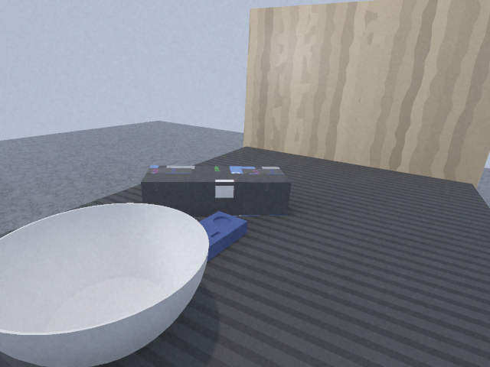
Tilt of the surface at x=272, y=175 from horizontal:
0°
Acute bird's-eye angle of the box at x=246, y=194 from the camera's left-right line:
8°
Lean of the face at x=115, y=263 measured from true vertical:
39°
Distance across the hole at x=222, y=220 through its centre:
2.6 cm
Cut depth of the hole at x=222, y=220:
0.4 cm
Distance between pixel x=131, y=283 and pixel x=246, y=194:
21.9 cm
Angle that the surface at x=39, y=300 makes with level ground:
51°
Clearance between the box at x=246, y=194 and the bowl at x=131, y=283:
11.6 cm
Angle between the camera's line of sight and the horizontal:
20°
